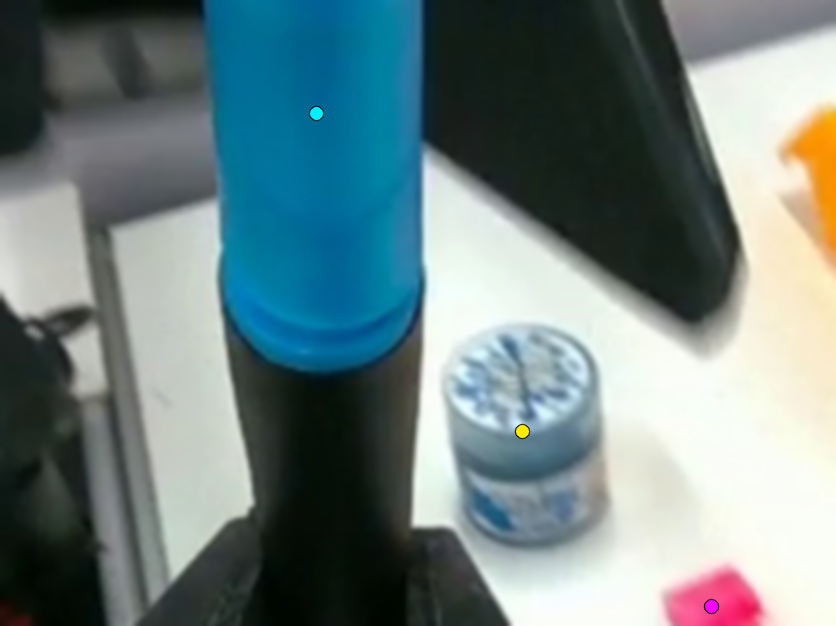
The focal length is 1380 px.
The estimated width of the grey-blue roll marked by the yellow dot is 2.5 inches.
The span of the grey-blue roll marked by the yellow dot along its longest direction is 3.7 inches.
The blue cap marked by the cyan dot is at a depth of 3.7 inches.
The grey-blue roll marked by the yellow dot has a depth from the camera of 21.4 inches.
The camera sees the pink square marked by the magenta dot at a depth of 21.3 inches.
